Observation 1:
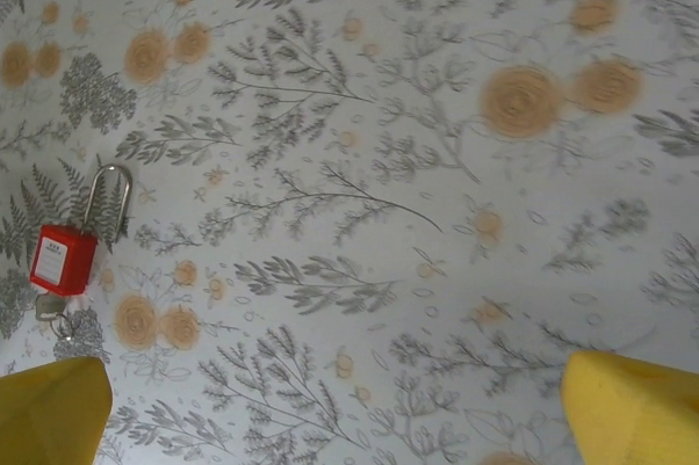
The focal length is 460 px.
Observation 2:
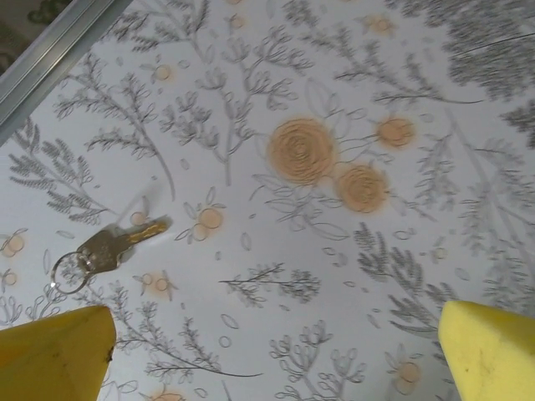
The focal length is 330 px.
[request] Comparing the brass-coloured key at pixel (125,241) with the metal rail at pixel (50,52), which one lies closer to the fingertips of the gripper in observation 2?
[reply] brass-coloured key
